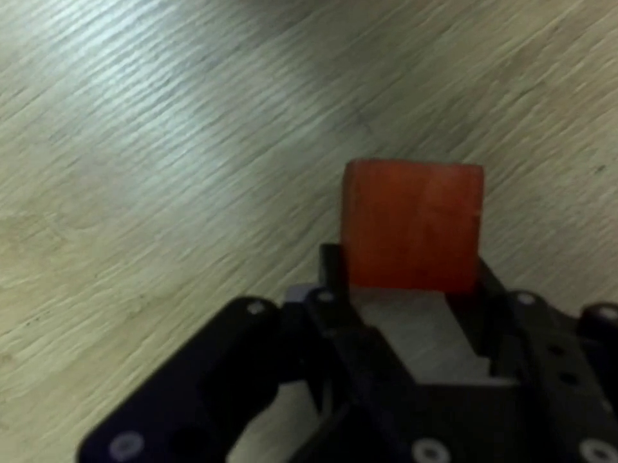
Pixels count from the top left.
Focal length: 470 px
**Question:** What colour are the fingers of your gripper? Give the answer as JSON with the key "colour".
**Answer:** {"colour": "black"}

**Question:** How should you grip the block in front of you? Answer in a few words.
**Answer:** Close the fingers on opposite sides.

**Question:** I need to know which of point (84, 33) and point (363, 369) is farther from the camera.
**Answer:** Point (84, 33)

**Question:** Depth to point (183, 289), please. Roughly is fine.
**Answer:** 18 cm

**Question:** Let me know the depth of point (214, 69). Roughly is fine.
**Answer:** 18 cm

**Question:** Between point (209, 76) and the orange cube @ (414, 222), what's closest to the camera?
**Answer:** The orange cube @ (414, 222)

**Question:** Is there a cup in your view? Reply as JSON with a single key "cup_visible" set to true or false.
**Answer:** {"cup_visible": false}

